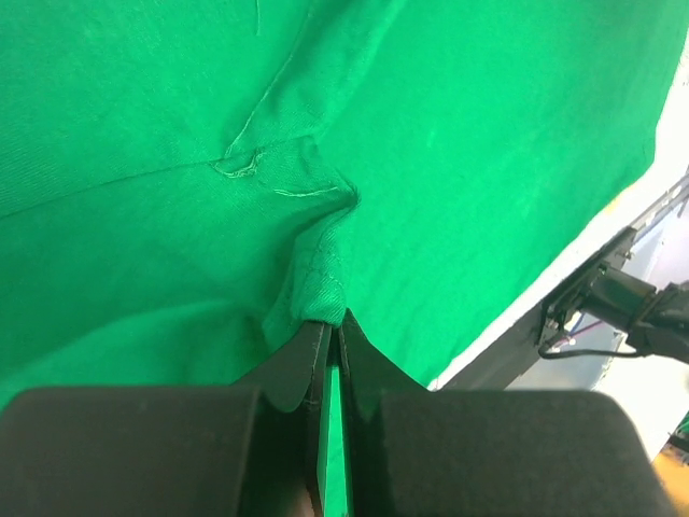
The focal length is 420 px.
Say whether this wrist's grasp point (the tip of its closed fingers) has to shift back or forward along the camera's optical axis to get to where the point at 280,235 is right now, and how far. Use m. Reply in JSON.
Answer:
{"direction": "forward", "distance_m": 0.030}

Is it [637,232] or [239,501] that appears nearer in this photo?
[239,501]

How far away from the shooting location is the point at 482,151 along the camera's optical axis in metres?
0.25

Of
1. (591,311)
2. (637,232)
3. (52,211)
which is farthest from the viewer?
(637,232)

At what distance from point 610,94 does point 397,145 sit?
22.8 cm

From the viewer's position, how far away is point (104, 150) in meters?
0.12

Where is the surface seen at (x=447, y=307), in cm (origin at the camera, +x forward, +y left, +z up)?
(30.9, -8.1, -3.3)

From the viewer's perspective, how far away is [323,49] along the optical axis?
0.15 m

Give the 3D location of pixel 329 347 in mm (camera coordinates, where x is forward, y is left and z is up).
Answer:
(101, 1, -20)

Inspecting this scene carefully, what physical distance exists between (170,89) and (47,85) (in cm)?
3.2

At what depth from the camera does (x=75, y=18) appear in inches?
4.25

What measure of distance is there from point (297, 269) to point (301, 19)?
90 mm

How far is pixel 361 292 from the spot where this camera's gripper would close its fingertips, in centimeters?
8.9

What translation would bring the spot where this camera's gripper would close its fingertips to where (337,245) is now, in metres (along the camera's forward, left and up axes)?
(0.045, -0.002, 0.026)

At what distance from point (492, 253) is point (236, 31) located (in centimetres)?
24.4

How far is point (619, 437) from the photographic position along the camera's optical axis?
30 millimetres

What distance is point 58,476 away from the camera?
1.14 inches

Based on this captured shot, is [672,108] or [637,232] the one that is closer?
[672,108]

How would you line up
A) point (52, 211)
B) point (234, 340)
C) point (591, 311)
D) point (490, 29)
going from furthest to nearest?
1. point (591, 311)
2. point (490, 29)
3. point (234, 340)
4. point (52, 211)

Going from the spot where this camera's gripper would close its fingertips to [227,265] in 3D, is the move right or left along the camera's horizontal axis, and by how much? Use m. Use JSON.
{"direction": "left", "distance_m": 0.043}

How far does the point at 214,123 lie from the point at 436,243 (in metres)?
0.16

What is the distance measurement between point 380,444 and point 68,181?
12.8 centimetres

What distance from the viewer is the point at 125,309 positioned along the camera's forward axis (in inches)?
5.98

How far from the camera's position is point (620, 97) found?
1.098 ft

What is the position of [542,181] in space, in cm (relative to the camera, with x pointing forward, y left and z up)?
(31.3, -15.4, 6.0)

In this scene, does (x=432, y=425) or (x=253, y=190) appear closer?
(x=432, y=425)

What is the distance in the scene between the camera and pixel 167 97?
0.13 metres
